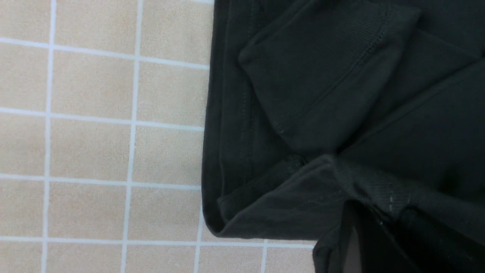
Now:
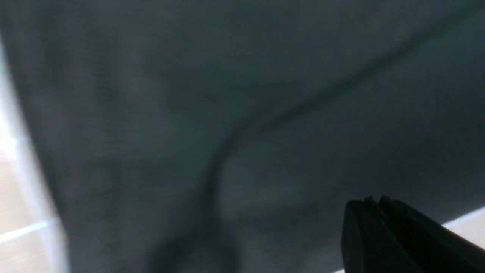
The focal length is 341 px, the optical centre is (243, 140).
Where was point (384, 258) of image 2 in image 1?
on the gripper
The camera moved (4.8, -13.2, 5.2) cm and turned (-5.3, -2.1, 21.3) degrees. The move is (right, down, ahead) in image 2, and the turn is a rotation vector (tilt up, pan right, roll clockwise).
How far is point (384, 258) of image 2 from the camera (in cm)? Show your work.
In image 1: it moves with the camera, so can't triangulate
Estimated depth ≈ 8.5 cm
